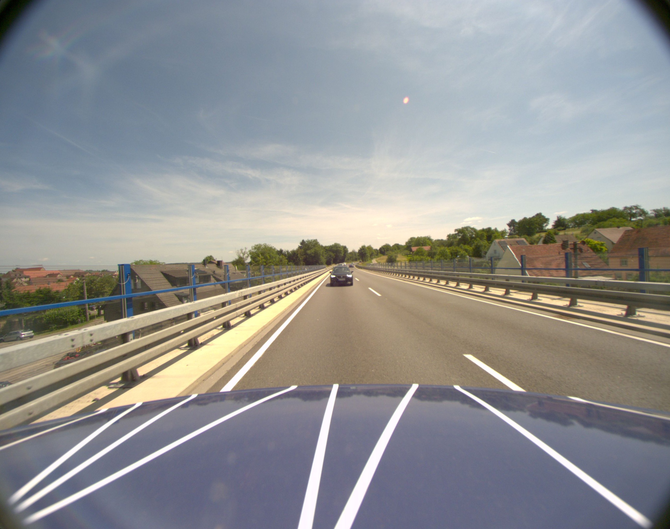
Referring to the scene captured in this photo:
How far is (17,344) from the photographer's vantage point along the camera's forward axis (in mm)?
36177

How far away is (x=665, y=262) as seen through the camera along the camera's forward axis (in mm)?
39989

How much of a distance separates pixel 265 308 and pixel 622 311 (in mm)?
10156

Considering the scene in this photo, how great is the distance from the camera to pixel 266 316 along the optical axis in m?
7.67

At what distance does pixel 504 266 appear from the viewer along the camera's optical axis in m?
44.5

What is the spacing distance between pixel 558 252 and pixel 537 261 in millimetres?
5028

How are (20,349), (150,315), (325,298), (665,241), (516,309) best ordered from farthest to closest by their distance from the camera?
(665,241), (20,349), (150,315), (325,298), (516,309)

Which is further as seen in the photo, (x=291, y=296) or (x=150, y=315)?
(x=150, y=315)

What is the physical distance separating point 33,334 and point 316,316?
2360 inches

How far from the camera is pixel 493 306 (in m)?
8.70

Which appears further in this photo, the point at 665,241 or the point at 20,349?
the point at 665,241

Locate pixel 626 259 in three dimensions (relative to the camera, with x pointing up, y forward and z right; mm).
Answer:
(1521, 45237, 55870)

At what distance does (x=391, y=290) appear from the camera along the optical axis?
14.5m

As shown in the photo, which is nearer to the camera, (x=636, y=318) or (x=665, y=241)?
(x=636, y=318)

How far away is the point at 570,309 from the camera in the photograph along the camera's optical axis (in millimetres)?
6904

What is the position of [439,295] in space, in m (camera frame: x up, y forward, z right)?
(-1.41, 11.78, 5.18)

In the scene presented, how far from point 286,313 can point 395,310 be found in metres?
3.98

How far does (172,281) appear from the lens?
109 feet

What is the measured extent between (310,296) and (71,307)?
5982cm

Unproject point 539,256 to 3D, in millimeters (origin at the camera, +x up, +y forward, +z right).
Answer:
(1970, 41701, 36057)

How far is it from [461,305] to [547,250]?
47.0m

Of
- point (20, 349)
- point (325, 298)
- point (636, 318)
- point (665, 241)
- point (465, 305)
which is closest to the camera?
point (636, 318)

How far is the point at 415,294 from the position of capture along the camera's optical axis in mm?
12725
